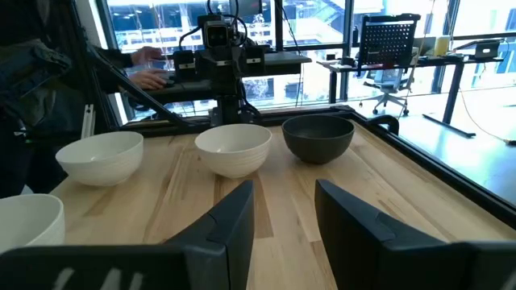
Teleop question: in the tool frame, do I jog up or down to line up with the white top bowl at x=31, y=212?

down

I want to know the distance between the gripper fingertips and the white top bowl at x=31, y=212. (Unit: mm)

approx. 411 mm

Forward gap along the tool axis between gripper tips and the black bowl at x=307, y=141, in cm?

approx. 38 cm

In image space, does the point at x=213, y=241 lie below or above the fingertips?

below

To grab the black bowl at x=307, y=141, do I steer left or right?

right

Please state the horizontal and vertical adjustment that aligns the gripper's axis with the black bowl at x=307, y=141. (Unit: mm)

right by 73 mm; down by 113 mm

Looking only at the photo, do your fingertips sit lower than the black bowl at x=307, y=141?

yes

